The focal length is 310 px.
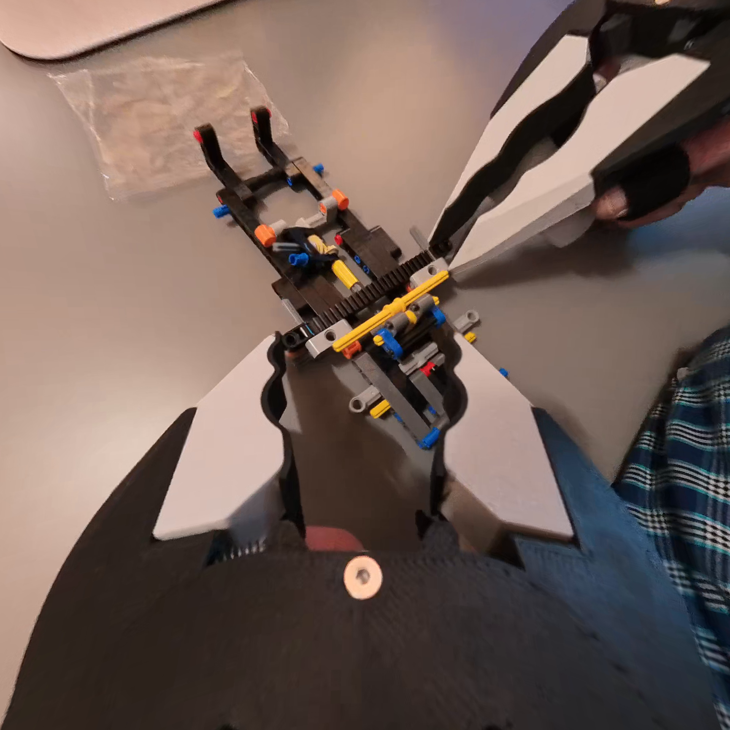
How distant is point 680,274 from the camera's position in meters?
0.20

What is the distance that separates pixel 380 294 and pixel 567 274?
124mm

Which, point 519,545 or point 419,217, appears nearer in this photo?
point 519,545

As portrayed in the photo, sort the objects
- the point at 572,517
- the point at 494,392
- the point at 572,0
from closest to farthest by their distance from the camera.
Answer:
the point at 572,517 < the point at 494,392 < the point at 572,0

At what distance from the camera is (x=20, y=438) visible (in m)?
0.14

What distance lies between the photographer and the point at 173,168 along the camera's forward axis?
18.1cm

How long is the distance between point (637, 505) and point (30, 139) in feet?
1.23

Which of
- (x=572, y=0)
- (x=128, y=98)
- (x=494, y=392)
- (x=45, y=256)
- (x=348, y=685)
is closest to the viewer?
(x=348, y=685)

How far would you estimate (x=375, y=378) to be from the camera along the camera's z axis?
149 millimetres

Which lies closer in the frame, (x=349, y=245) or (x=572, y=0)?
(x=349, y=245)

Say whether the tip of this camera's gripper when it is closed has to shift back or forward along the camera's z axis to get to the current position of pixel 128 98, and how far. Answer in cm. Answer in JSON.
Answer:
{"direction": "forward", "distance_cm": 4.0}

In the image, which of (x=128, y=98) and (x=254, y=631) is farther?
(x=128, y=98)

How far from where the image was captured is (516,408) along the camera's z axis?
8.8 centimetres

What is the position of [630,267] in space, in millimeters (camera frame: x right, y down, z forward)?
(170, -63, 196)

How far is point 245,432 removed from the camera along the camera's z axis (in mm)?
81

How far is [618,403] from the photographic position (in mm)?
169

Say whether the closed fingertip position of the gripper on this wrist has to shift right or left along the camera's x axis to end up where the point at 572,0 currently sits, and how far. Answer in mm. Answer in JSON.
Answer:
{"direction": "right", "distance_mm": 180}

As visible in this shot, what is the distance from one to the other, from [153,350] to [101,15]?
24.2 centimetres

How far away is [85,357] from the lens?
0.15m

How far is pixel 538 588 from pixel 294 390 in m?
0.12

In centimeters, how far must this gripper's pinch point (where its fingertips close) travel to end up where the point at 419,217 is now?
9.2

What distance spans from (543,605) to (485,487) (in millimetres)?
23

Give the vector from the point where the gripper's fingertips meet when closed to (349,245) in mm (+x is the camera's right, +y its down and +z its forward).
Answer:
(-9, -51, 17)

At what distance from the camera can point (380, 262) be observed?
167mm

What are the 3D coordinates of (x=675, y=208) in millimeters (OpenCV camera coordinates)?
(167, -84, 164)

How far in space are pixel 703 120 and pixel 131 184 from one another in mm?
257

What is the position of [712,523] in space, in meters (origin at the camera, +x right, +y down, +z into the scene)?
(0.127, 0.058, 0.112)
